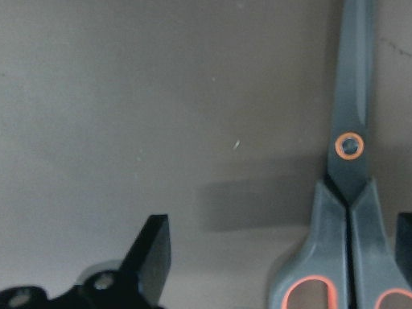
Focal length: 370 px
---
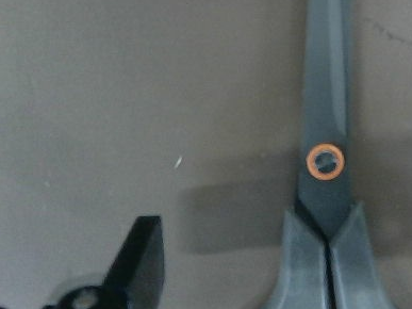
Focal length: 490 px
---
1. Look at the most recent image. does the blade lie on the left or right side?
right
